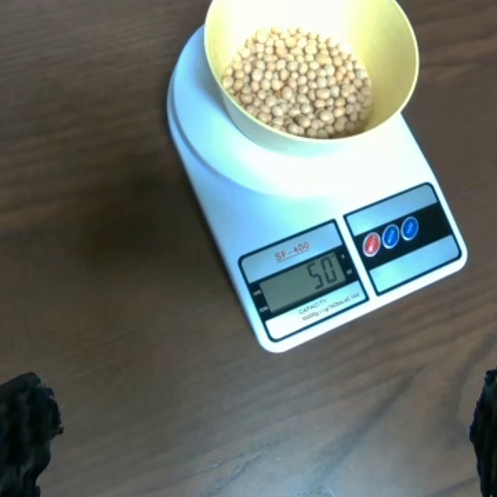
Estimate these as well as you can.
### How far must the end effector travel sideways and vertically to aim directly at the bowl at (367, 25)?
61 mm to the right / 75 mm up

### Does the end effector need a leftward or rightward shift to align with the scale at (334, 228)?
right

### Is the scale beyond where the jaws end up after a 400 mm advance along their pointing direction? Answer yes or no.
no

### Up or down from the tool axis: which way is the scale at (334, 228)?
down

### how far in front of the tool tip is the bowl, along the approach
about 235 mm

